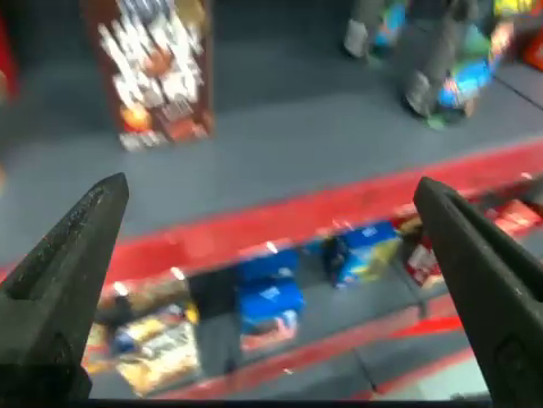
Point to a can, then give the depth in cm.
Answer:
[446, 57], 36.4 cm

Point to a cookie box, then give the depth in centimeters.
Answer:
(155,70), 29.0 centimeters

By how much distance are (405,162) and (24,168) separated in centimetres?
35.4

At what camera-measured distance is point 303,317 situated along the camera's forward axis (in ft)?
2.277

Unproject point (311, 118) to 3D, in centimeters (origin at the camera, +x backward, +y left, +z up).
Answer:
(-40.3, -4.3, 9.1)

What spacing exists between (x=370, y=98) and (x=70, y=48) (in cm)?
36.3

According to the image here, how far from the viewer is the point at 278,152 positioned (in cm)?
36.0

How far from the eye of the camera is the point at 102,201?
0.341 ft

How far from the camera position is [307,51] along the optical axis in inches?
19.87

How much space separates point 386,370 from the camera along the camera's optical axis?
1.065 metres

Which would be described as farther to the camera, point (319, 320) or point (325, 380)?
point (325, 380)

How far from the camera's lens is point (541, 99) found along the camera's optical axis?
47.7 centimetres

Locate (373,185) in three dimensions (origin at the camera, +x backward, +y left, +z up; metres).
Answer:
(-0.351, -0.094, 0.017)

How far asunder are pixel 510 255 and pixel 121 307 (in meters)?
0.678

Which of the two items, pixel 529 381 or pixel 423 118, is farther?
pixel 423 118

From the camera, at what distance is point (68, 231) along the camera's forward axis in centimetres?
9.2

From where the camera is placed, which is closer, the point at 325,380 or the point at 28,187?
the point at 28,187

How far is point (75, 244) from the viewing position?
0.291 feet

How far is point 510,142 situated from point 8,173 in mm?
492
